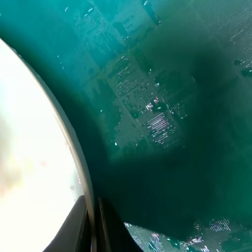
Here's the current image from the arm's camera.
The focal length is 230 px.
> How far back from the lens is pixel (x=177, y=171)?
approximately 9 centimeters
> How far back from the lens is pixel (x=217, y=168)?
approximately 8 centimeters
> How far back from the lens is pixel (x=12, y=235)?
approximately 11 centimeters
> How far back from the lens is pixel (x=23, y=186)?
approximately 10 centimeters
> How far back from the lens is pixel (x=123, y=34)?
approximately 8 centimeters
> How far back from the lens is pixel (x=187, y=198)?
approximately 9 centimeters
